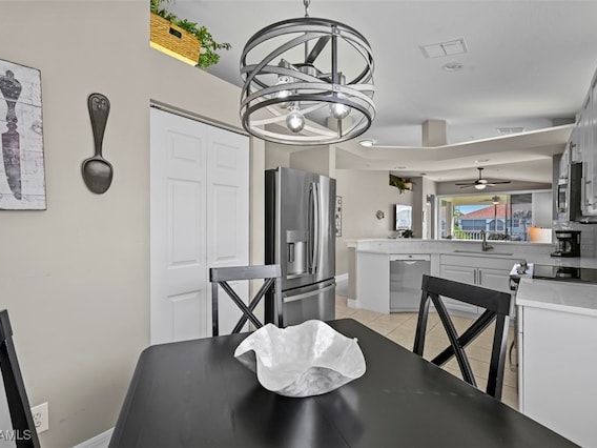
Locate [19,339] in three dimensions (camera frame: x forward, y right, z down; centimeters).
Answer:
(156, -123, 51)

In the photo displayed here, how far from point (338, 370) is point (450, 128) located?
17.3 ft

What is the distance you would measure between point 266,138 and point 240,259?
1500 mm

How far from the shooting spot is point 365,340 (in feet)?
5.13

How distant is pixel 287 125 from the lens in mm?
1533

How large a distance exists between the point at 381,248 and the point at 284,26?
158 inches

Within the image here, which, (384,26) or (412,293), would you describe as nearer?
(384,26)

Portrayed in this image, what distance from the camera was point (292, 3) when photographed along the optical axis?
7.73 feet

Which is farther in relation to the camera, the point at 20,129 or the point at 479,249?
the point at 479,249

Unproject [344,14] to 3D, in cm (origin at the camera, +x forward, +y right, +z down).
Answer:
(248, 32, -146)

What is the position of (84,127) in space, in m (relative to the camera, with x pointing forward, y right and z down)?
(1.78, -1.08, -0.48)

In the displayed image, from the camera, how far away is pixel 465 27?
2666 mm

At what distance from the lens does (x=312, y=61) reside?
1.31 meters

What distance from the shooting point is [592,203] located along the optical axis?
2.14 meters

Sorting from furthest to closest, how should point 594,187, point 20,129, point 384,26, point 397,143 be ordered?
point 397,143 → point 384,26 → point 594,187 → point 20,129

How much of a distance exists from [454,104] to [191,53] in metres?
3.35

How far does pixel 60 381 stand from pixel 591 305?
256cm

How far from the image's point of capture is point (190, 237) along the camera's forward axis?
245 centimetres

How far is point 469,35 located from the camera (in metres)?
2.77

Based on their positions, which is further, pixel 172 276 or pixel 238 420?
pixel 172 276

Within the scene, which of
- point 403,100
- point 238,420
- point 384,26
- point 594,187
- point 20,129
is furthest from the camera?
point 403,100

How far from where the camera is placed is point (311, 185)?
3.44 meters

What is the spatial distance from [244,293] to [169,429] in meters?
2.01
